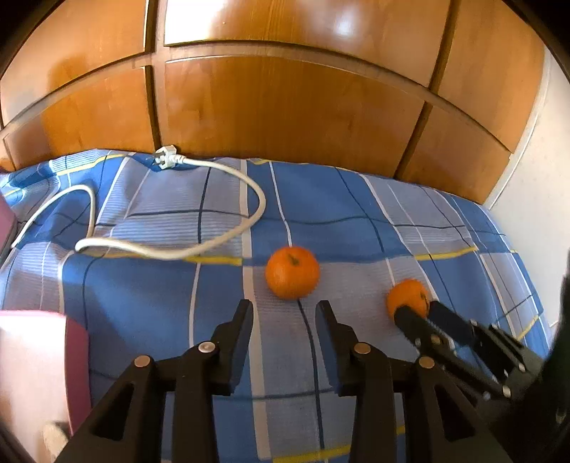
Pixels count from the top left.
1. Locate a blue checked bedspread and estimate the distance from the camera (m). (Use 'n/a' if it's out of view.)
(143, 292), 0.135 m
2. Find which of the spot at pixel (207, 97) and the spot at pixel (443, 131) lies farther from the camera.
the spot at pixel (443, 131)
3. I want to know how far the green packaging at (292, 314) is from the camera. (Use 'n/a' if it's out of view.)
n/a
